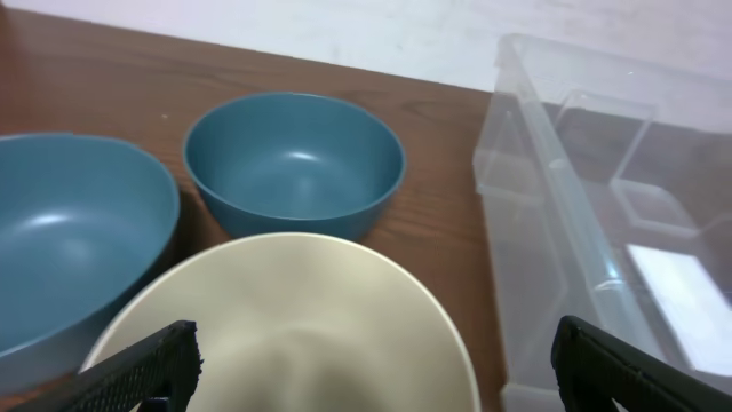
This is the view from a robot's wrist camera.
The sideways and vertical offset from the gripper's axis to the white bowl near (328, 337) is 2.5 cm left and 11.1 cm down.
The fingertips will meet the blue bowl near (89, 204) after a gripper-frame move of 21.4 cm left, 5.0 cm down and 18.3 cm forward.
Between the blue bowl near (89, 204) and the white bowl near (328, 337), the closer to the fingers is the white bowl.
